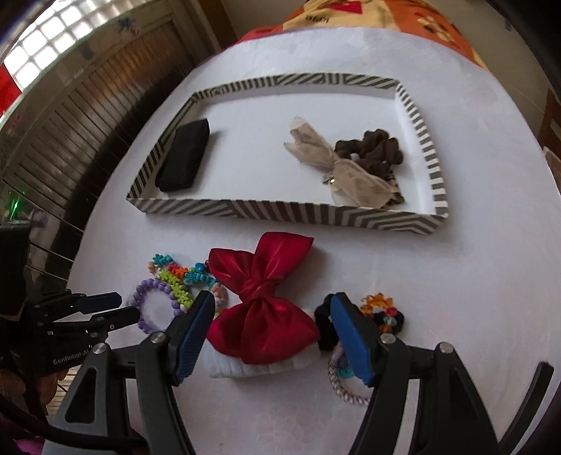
viewer distance to the spot at x=177, y=306 (inches): 7
distance camera to the spot at x=308, y=410 (inches): 5
nearer the camera, the spot at x=302, y=398 or the spot at x=110, y=120: spot at x=302, y=398
